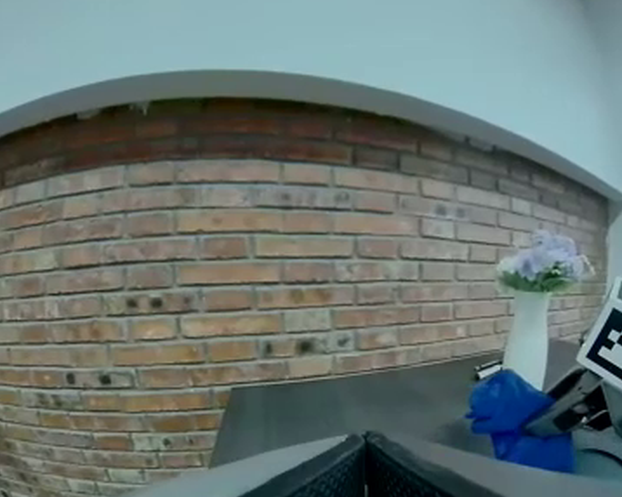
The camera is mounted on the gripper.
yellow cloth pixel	Not in frame.
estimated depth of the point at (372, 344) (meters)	0.624
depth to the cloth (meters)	0.192
